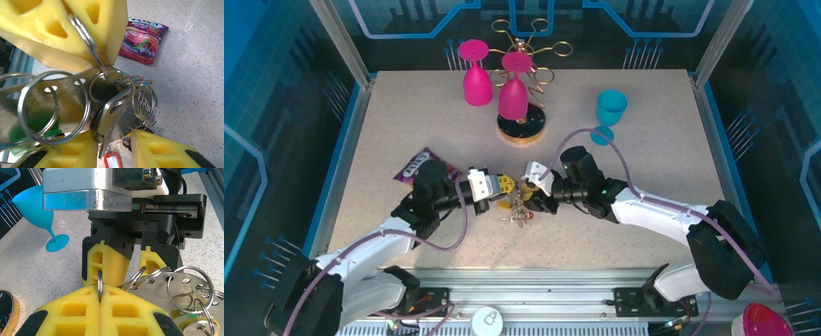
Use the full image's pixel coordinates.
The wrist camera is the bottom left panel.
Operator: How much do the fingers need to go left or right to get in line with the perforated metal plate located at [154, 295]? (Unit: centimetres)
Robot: Right: 3.7 centimetres.
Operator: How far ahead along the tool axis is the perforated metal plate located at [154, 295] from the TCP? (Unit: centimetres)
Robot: 1.6 centimetres.
